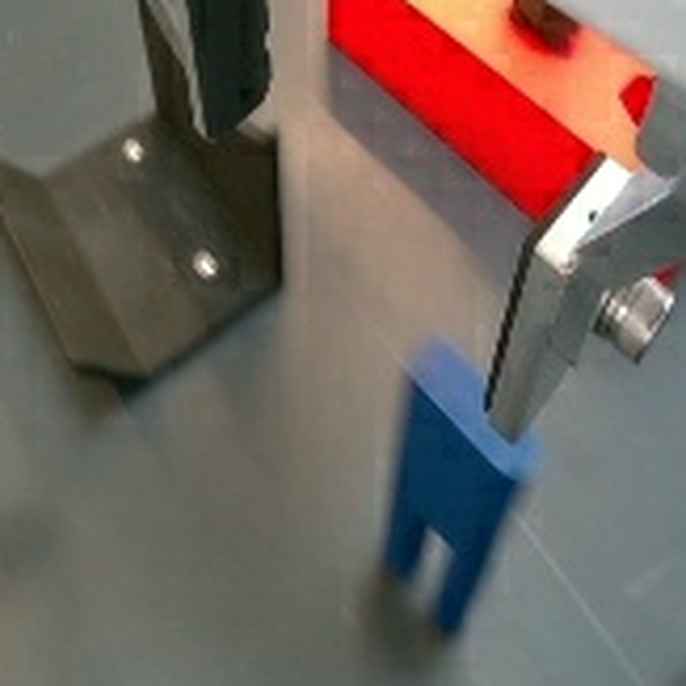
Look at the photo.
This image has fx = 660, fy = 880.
### depth of point (82, 662) relative to point (477, 511), how much more
In centimeters, please. Use a full sentence.
How much farther point (82, 662) is than point (477, 511) from the camera: 5.2 centimeters.

### As seen in the photo, which lies farther from the camera: point (275, 410) or point (465, 578)? Use a full sentence.
Of point (275, 410) and point (465, 578), the one sitting further away is point (275, 410).

### I'd like the distance from the camera to point (191, 654). In centimeters, please. Tell me briefly.
Point (191, 654) lies at roughly 24.7 centimeters from the camera.

